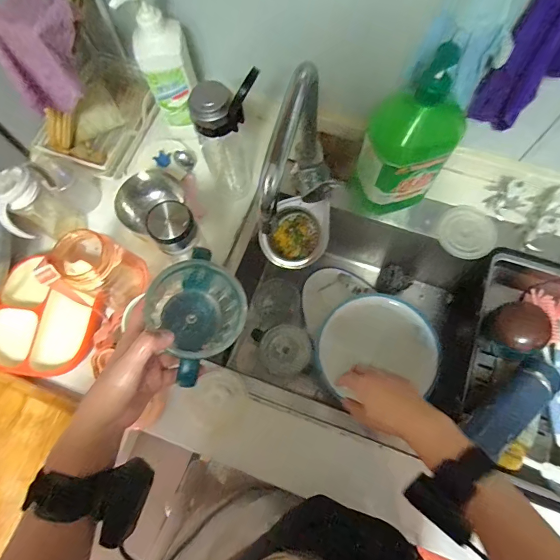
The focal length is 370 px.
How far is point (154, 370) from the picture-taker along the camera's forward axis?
39.7cm

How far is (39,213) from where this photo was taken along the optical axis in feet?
2.216

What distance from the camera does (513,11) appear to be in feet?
1.442

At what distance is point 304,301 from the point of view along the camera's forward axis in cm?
82.7

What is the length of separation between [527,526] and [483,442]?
0.249m

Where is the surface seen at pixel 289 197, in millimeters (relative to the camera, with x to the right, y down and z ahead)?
(18, -156, 703)

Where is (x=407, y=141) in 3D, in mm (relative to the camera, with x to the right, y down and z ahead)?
(181, -197, 528)

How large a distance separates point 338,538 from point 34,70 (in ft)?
2.339

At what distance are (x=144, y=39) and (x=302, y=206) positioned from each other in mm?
372

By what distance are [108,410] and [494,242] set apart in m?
0.658

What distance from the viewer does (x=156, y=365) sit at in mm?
401

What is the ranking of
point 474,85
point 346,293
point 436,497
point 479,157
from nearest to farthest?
point 436,497, point 474,85, point 479,157, point 346,293

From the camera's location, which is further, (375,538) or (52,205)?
(52,205)

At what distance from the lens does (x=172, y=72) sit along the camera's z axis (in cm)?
62.1

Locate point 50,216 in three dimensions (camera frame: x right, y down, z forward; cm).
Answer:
(-43.3, -12.0, 70.0)

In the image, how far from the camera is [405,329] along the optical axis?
769mm

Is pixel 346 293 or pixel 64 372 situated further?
pixel 346 293

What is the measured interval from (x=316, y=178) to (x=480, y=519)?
507 millimetres

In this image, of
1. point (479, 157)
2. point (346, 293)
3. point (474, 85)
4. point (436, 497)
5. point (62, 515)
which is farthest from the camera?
point (346, 293)

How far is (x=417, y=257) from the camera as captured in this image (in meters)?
0.837

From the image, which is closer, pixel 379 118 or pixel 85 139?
pixel 379 118

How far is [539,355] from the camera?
25.70 inches

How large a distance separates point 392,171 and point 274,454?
2.073 ft
